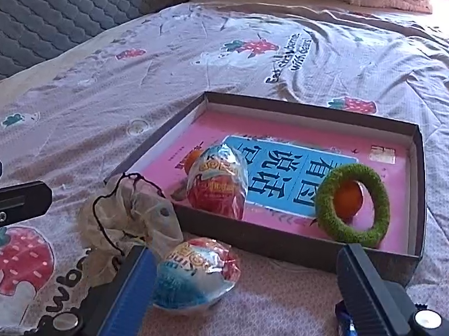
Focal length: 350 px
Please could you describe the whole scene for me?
A shallow, dark-edged box with a pink and blue printed interior rests on a pale bedspread decorated with strawberries. Inside it are a shiny wrapped egg-shaped item, a fuzzy green ring and round orange objects. Another wrapped egg-shaped item and a cream drawstring pouch lie in front of the box, and dark gripper parts show at the edges of the picture.
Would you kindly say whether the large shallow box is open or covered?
The shallow box is open, with its inside in full view.
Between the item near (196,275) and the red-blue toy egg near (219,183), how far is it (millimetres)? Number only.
103
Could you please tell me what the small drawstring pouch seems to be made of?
It seems to be made of a thin, cream-coloured fabric.
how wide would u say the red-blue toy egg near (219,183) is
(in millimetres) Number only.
57
